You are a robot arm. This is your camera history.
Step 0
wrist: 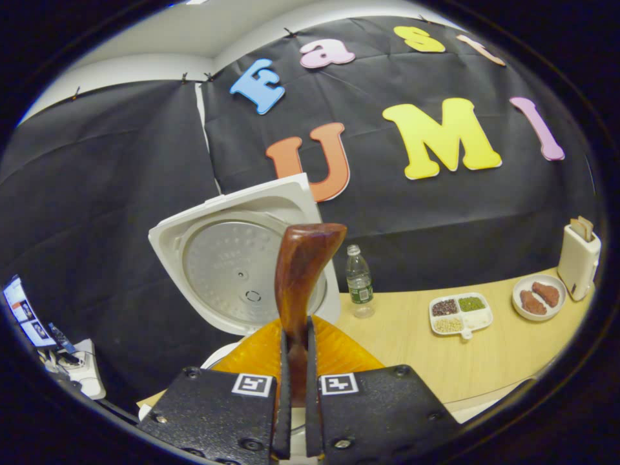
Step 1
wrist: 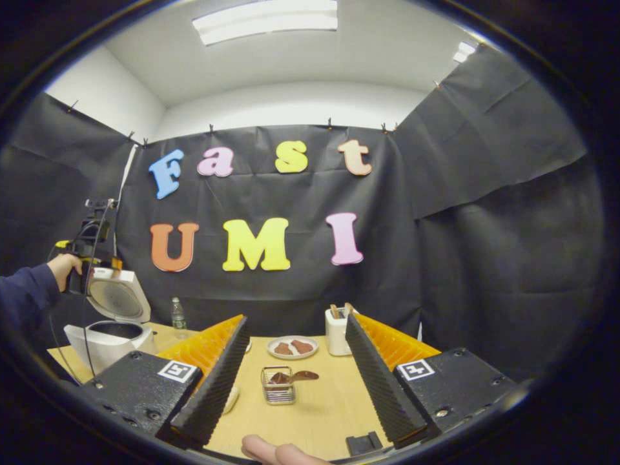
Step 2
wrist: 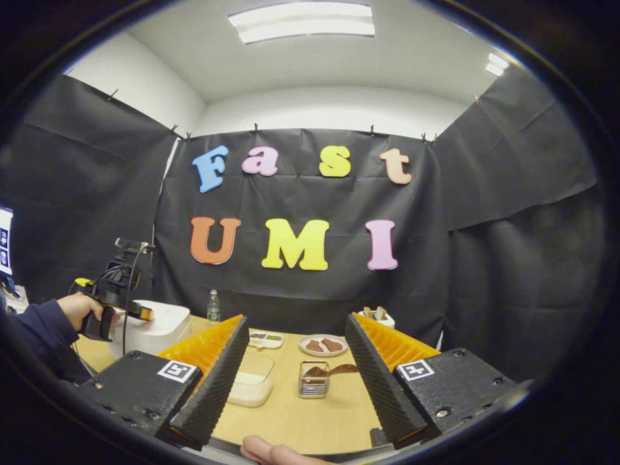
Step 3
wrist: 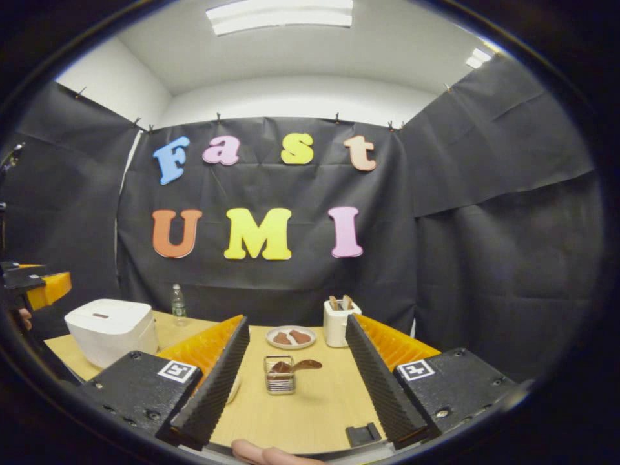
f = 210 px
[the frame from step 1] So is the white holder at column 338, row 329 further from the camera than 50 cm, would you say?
Yes

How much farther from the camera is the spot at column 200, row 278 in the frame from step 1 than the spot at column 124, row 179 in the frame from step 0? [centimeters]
30.7

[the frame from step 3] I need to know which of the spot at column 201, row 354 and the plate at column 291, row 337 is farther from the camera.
plate at column 291, row 337

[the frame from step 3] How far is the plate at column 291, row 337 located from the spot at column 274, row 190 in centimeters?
86.7

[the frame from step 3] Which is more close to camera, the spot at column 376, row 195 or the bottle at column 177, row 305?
bottle at column 177, row 305

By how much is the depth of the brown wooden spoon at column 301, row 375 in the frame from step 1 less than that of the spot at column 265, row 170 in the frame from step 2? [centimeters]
95.4

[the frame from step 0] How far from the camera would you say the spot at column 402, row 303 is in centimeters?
54.8

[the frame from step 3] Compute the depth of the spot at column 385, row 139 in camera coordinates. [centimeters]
128.8

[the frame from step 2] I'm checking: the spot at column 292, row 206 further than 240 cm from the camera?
No

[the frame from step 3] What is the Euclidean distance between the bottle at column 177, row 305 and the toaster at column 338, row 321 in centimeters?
69.3

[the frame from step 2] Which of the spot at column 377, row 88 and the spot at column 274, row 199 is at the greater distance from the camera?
spot at column 377, row 88

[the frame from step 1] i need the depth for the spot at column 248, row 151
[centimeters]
122.0

